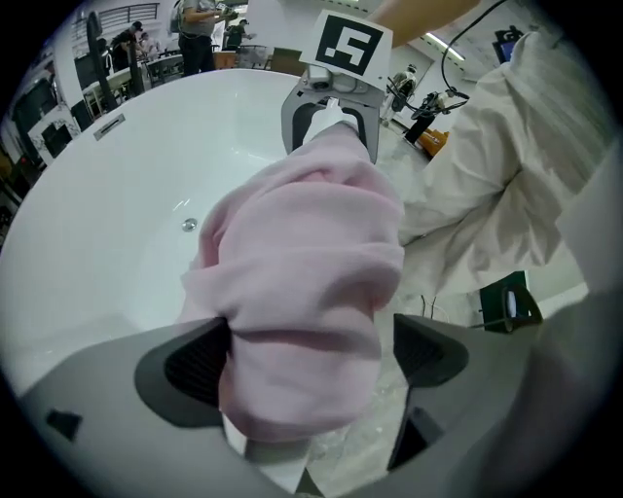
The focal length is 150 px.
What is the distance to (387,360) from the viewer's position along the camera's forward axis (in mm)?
590

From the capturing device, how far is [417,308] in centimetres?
74.7

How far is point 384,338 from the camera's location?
0.642 meters
